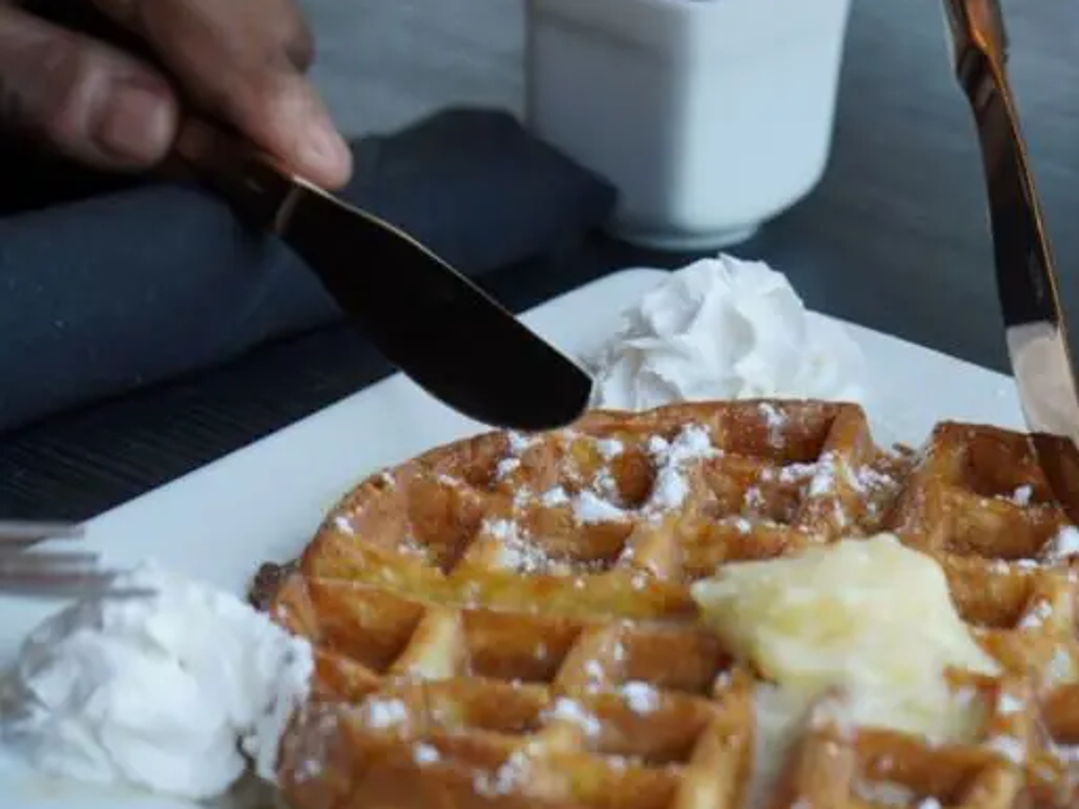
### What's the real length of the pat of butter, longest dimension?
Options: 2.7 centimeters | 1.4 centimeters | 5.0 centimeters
5.0 centimeters

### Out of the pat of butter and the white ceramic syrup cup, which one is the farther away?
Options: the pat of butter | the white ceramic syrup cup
the white ceramic syrup cup

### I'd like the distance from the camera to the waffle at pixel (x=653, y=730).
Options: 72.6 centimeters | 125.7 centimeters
72.6 centimeters

